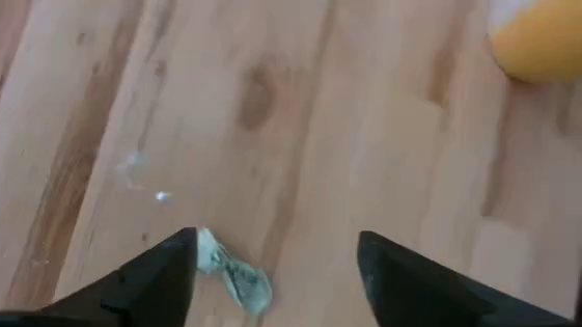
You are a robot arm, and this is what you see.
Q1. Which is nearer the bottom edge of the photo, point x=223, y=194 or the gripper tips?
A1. the gripper tips

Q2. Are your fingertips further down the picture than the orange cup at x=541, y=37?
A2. yes

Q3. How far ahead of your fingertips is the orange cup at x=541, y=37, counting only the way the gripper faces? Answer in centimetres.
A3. 10.3

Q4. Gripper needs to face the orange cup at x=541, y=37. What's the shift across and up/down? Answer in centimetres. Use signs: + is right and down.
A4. (14.7, -7.1)

